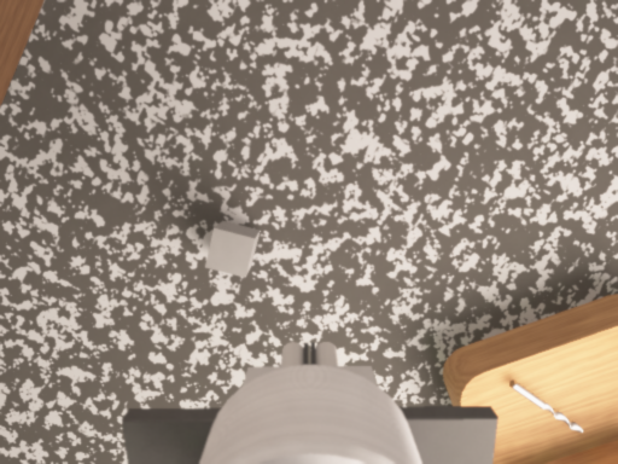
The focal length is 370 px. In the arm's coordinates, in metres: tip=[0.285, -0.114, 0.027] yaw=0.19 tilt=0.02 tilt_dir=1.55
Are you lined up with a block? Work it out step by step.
Block: at (232, 248)
Going straight down, the gripper lands at: (308, 294)
Error right in the picture ~ -0.044 m
Error up in the picture ~ 0.038 m
Picture right, in the arm's axes = (cos(yaw), sin(yaw)) = (cos(0.19), sin(0.19)) = (0.982, 0.189)
Picture up, in the arm's axes = (-sin(yaw), cos(yaw)) = (-0.189, 0.982)
Move = error right * picture right + error up * picture up = -0.044 * (0.982, 0.189) + 0.038 * (-0.189, 0.982) = (-0.050, 0.029) m
New position = tip + move = (0.285, -0.114) + (-0.050, 0.029) = (0.235, -0.085) m
Distance to move = sqrt((-0.050)**2 + 0.029**2) = 0.058 m
Lined up (within 0.02 m)? 0.058 >= 0.02, so no
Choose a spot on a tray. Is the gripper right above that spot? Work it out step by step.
Tray: at (552, 380)
Going straight down, the gripper lands at: (308, 294)
Error right in the picture ~ 0.167 m
Error up in the picture ~ -0.063 m
Picture right, in the arm's axes = (cos(yaw), sin(yaw)) = (cos(0.19), sin(0.19)) = (0.982, 0.189)
Picture up, in the arm's axes = (-sin(yaw), cos(yaw)) = (-0.189, 0.982)
Move = error right * picture right + error up * picture up = 0.167 * (0.982, 0.189) + (-0.063) * (-0.189, 0.982) = (0.176, -0.030) m
New position = tip + move = (0.285, -0.114) + (0.176, -0.030) = (0.461, -0.144) m
Distance to move = sqrt(0.176**2 + (-0.030)**2) = 0.179 m
Lined up (within 0.02 m)? 0.179 >= 0.02, so no
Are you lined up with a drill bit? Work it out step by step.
Drill bit: at (543, 405)
Going straight down, the gripper lands at: (308, 294)
Error right in the picture ~ 0.159 m
Error up in the picture ~ -0.077 m
Picture right, in the arm's axes = (cos(yaw), sin(yaw)) = (cos(0.19), sin(0.19)) = (0.982, 0.189)
Picture up, in the arm's axes = (-sin(yaw), cos(yaw)) = (-0.189, 0.982)
Move = error right * picture right + error up * picture up = 0.159 * (0.982, 0.189) + (-0.077) * (-0.189, 0.982) = (0.171, -0.046) m
New position = tip + move = (0.285, -0.114) + (0.171, -0.046) = (0.456, -0.160) m
Distance to move = sqrt(0.171**2 + (-0.046)**2) = 0.177 m
Lined up (within 0.02 m)? 0.177 >= 0.02, so no
